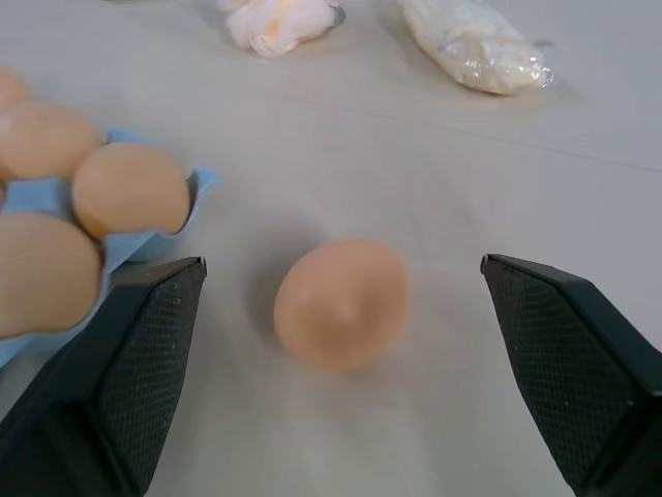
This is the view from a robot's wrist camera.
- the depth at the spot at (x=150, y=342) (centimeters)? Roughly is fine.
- Roughly 7 centimeters.
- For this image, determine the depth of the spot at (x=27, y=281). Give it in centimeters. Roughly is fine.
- Roughly 13 centimeters.
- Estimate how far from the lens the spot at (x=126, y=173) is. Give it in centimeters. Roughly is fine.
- Roughly 16 centimeters.
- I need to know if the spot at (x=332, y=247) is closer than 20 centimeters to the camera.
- Yes.
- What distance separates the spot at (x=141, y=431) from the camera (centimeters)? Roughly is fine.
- Roughly 7 centimeters.
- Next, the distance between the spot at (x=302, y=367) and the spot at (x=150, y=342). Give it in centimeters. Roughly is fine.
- Roughly 8 centimeters.
